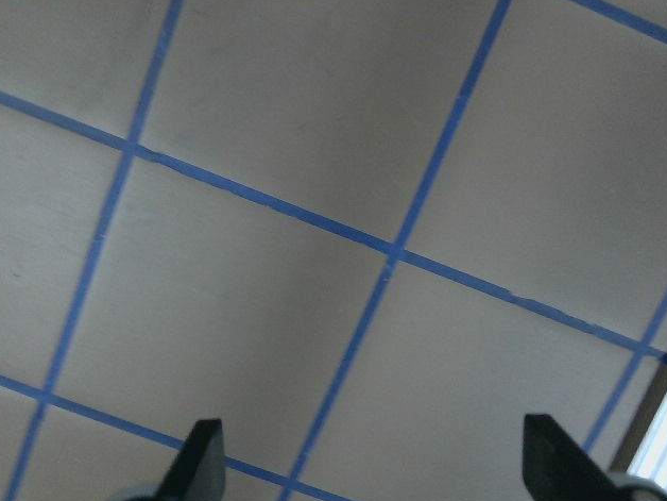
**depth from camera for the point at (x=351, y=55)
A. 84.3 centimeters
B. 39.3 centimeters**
B

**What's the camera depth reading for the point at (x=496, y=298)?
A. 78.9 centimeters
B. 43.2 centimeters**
B

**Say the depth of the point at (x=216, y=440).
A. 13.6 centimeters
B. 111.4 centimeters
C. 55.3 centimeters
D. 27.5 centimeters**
A

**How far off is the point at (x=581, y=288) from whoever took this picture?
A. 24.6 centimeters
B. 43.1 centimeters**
B

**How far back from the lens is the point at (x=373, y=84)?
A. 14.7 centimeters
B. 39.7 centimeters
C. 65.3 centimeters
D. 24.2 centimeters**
B

